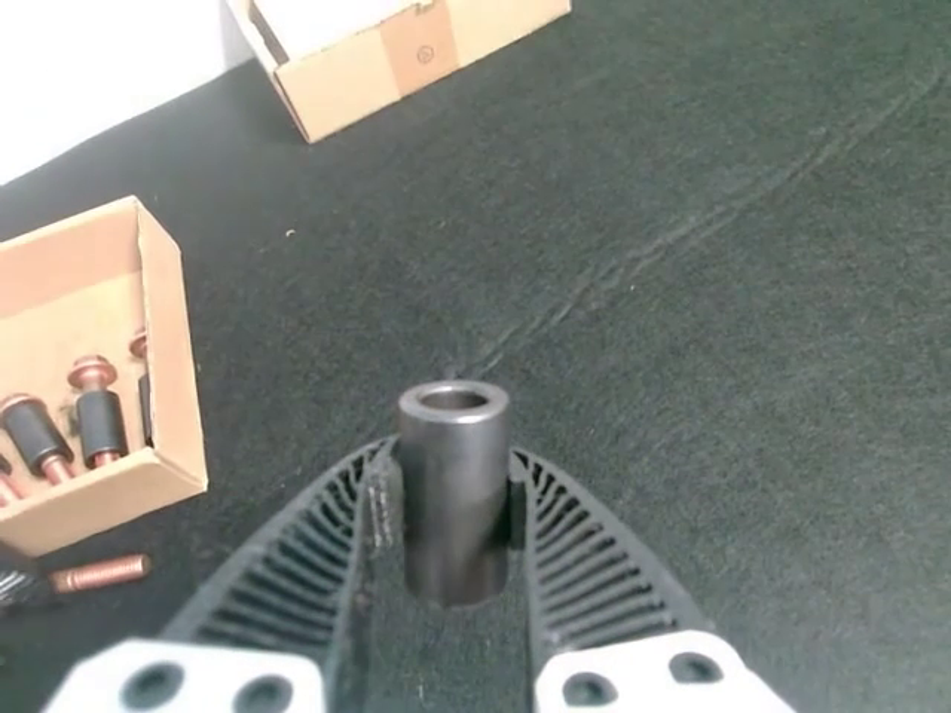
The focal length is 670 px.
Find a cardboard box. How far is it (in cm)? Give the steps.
Position in the image: (94, 275)
Edge pixels: (68, 218), (106, 528)
Size in the image = √((106 - 68)² + (528 - 218)²) = 312 px
True size ≈ 15.3 cm
Depth = focal length · true size / size in the image = 670 · 15.3 / 312 = 32.9 cm
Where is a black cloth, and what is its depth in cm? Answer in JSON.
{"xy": [664, 219], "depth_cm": 33.1}
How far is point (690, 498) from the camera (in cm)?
26.2
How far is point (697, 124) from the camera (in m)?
0.358
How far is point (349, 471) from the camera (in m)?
0.119
